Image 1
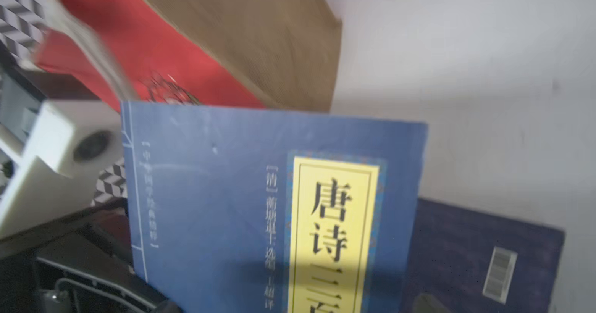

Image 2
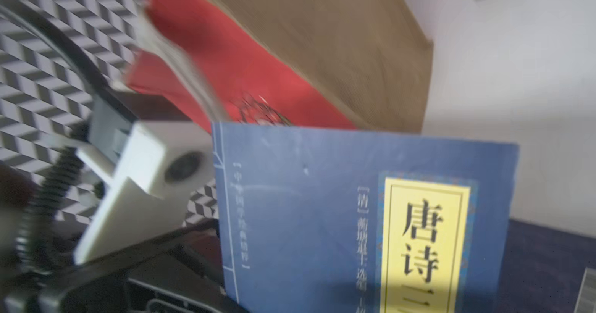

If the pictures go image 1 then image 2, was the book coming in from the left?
yes
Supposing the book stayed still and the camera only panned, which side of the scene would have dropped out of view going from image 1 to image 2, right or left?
right
